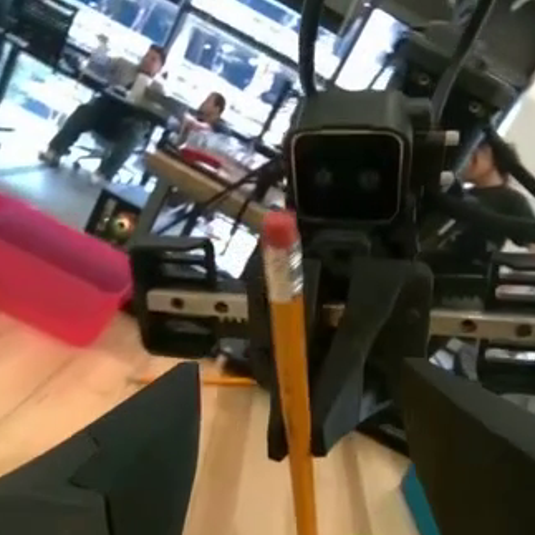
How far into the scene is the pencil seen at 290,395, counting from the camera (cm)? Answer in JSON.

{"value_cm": 13.3}

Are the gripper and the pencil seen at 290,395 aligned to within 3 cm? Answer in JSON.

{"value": true}

